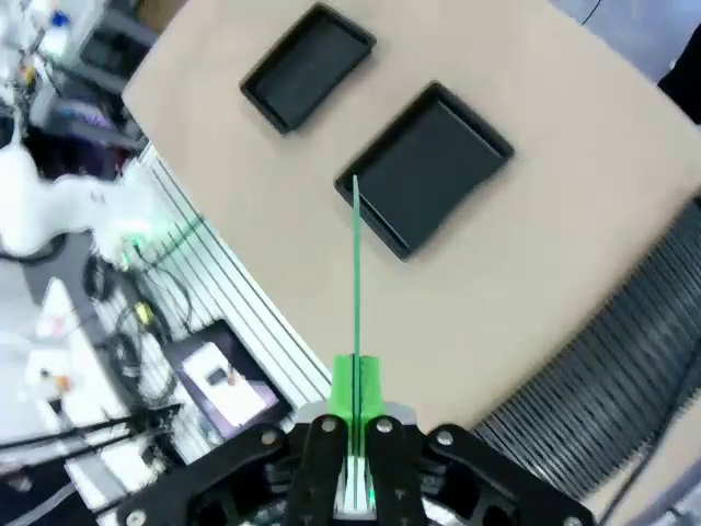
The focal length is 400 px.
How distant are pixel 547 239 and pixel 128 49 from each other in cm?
228.6

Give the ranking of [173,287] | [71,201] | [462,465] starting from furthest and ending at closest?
[173,287] → [71,201] → [462,465]

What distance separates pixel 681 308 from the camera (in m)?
0.336

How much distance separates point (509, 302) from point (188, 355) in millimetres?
568

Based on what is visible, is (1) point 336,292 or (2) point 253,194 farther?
(2) point 253,194

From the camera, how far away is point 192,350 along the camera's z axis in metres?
0.698

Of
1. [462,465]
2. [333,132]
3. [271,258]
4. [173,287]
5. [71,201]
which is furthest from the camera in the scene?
[173,287]

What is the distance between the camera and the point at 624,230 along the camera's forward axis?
38.4 cm

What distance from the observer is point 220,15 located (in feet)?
2.009

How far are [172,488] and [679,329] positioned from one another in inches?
19.56

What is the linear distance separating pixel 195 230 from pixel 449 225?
1.855 ft

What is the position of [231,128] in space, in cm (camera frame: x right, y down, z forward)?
(-19.5, -23.8, 59.5)

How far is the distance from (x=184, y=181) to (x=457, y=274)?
481mm

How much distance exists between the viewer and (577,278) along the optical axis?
409 millimetres

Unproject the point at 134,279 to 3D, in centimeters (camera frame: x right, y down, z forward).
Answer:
(-52.3, 1.5, 85.0)

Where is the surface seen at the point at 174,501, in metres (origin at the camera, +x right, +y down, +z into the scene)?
(-0.043, 0.056, 0.078)

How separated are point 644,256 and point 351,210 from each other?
1.256ft

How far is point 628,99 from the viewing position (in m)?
0.374

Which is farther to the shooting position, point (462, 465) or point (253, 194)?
point (253, 194)

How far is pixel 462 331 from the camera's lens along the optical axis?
1.515 ft

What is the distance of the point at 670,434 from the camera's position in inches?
13.56

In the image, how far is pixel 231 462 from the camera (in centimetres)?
9.3

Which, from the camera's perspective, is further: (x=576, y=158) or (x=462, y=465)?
(x=576, y=158)
